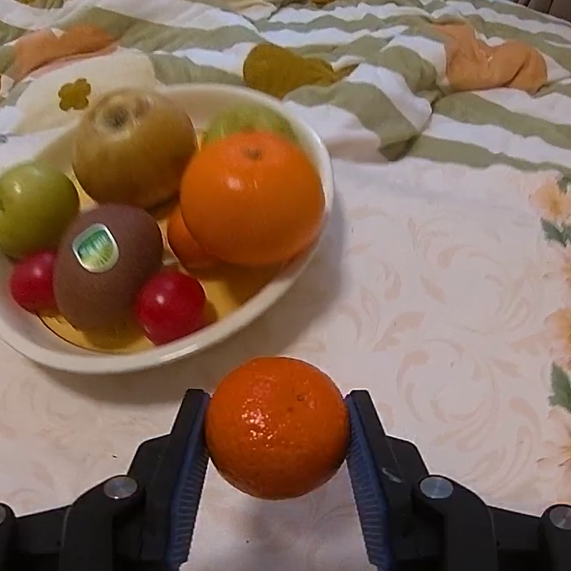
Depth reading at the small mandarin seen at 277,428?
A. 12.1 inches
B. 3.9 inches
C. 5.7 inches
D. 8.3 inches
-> B
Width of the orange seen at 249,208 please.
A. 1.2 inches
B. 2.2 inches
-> B
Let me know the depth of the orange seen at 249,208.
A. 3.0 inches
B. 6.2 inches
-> B
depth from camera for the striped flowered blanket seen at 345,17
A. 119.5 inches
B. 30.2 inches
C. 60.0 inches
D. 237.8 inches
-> B
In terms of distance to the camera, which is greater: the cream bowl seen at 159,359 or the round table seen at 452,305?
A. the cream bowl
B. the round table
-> B
